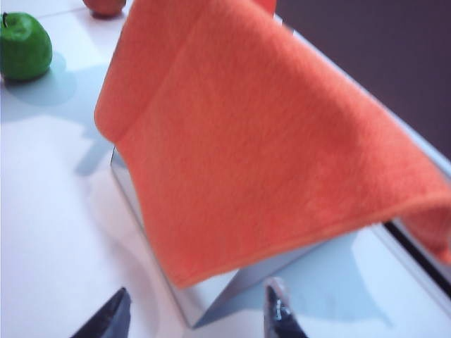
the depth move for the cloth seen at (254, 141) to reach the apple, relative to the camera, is farther
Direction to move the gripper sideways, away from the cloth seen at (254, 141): left.
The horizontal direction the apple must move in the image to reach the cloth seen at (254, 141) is right.
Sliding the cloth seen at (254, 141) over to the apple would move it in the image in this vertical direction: up.
